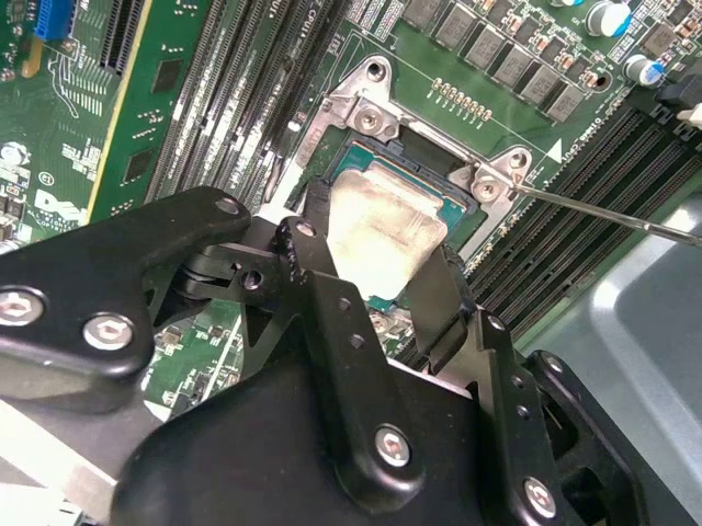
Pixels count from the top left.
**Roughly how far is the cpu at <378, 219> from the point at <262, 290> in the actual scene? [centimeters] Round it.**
5 cm

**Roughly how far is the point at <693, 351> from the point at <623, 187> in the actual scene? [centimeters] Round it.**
6 cm

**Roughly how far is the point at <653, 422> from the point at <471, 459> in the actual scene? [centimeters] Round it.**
10 cm

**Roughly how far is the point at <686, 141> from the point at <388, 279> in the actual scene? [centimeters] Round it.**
11 cm

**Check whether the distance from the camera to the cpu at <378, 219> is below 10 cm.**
nope

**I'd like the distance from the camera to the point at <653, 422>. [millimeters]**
135 mm

